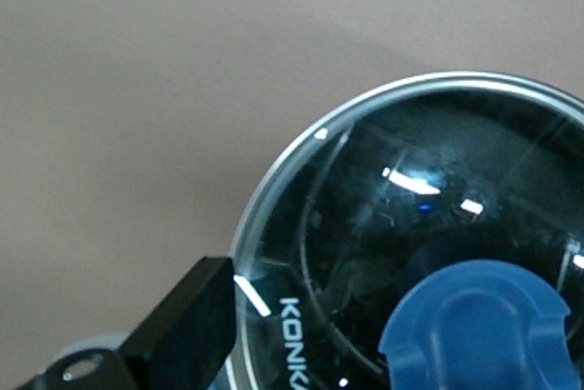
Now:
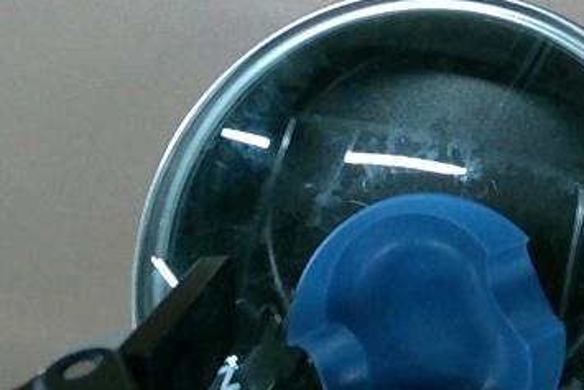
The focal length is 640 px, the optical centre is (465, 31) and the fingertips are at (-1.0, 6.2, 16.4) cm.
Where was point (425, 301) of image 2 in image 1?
[480, 339]
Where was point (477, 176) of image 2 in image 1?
[497, 216]
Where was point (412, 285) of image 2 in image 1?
[472, 325]
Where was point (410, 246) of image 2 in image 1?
[476, 295]
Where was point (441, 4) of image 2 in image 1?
[505, 87]
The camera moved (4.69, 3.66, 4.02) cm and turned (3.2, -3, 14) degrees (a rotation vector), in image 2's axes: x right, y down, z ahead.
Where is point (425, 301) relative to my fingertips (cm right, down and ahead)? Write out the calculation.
In image 1: (480, 339)
Lens distortion: small
With the camera's turn undone = (480, 339) rotated by (-3.2, 3, -14) degrees = (595, 368)
Disparity in x = 595 - 425 = 170 px
Pixels from centre = 595 - 465 = 130 px
Depth = (focal length * move right - pixels from centre * move ahead) / disparity = (640 * 4.69 - 130 * 4.02) / 170 = (3001.6 - 522.6) / 170 = 2479 / 170 = 14.6 cm
Right of the camera = (x - centre x) * depth / focal length = (425 - 465) * 14.6 / 640 = -0.9 cm
Down from the camera = (y - centre y) * depth / focal length = (301 - 31) * 14.6 / 640 = 6.2 cm
Offset = (right, down, depth) - fingertips = (-0.9, 6.2, 14.6) - (-1.0, 6.2, 16.4) = (0.1, 0.0, -1.8) cm
Would closing now pinch that exact spot? yes
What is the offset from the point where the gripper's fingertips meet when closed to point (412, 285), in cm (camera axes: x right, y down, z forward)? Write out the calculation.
In image 1: (472, 325)
Lens distortion: small
With the camera's turn undone = (472, 325) rotated by (-3.2, 3, -14) degrees = (584, 356)
Disparity in x = 584 - 412 = 172 px
Pixels from centre = 584 - 465 = 119 px
Depth = (focal length * move right - pixels from centre * move ahead) / disparity = (640 * 4.69 - 119 * 4.02) / 172 = (3001.6 - 478.38) / 172 = 2523.22 / 172 = 14.7 cm
Right of the camera = (x - centre x) * depth / focal length = (412 - 465) * 14.7 / 640 = -1.2 cm
Down from the camera = (y - centre y) * depth / focal length = (285 - 31) * 14.7 / 640 = 5.8 cm
Offset = (right, down, depth) - fingertips = (-1.2, 5.8, 14.7) - (-1.0, 6.2, 16.4) = (-0.2, -0.4, -1.7) cm
Would closing now pinch that exact spot? yes
